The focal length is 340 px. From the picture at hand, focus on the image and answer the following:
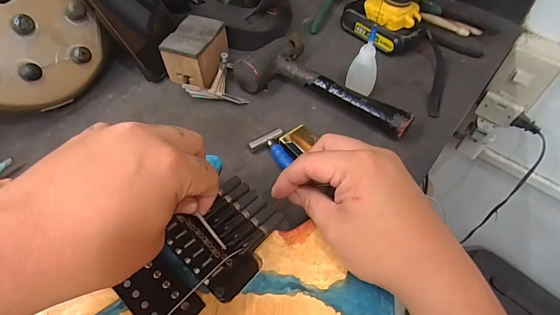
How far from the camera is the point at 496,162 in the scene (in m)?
0.649

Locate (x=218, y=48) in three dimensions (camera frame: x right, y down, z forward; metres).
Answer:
(-0.076, -0.134, 0.416)

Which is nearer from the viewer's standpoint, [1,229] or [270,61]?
[1,229]

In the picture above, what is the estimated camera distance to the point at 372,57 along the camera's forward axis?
0.383 m

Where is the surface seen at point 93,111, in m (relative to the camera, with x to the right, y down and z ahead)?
(-0.222, -0.055, 0.400)

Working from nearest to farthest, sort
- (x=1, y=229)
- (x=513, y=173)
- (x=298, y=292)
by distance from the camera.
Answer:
1. (x=1, y=229)
2. (x=298, y=292)
3. (x=513, y=173)

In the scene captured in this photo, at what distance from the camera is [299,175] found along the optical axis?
0.852 ft

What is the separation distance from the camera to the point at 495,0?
0.503 metres

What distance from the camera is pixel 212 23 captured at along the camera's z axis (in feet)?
1.356

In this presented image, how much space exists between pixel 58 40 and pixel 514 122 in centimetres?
64.5

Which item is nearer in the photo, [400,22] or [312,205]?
[312,205]

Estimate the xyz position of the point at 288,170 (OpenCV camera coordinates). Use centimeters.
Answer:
(0.7, 1.0, 26.7)

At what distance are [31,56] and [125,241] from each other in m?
0.294

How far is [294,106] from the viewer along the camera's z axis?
0.406m

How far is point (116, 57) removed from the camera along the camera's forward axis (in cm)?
45.2

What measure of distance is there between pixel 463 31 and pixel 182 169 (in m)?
0.477

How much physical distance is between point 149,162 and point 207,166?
0.154 feet

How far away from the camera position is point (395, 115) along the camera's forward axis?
36.2cm

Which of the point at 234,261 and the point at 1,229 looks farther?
the point at 234,261

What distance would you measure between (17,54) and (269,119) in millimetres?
268

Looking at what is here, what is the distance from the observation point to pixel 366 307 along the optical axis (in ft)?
0.782

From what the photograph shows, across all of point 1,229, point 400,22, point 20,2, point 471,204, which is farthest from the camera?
point 471,204

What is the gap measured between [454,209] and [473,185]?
8.5 centimetres
